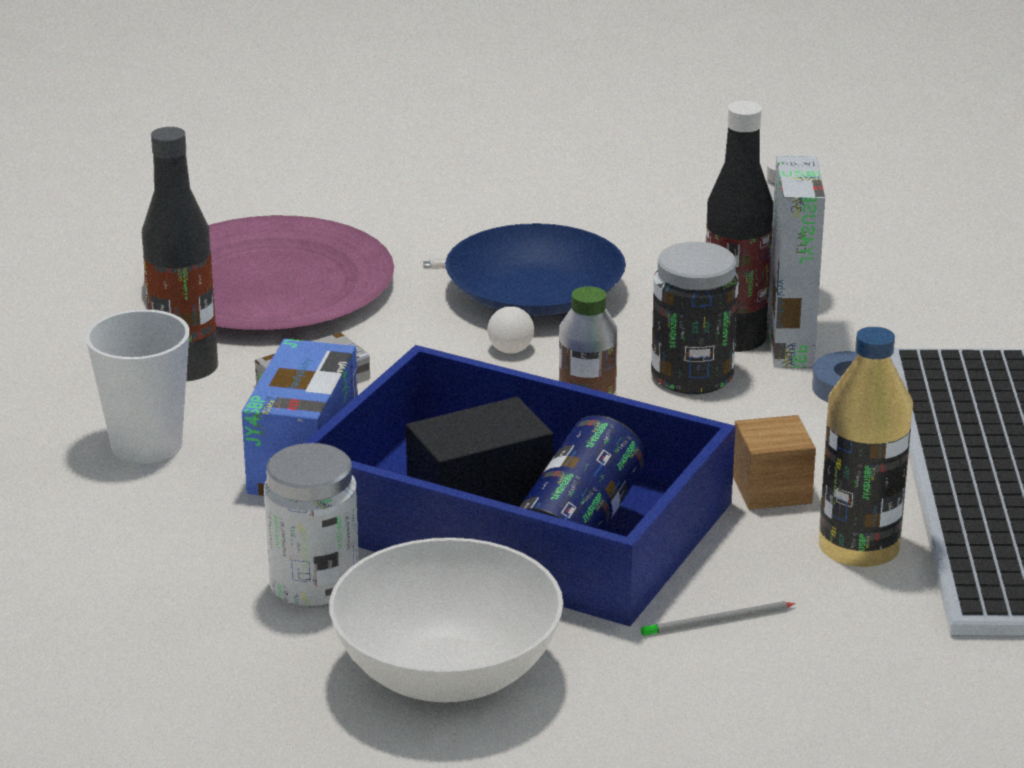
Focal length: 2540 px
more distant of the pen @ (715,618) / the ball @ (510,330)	The ball
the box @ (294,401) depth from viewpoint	6.9 feet
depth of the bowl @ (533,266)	8.1 feet
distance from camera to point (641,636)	6.4 feet
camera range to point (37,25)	10.0 feet
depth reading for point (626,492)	6.7 feet
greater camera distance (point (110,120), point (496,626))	Point (110,120)
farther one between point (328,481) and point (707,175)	Point (707,175)
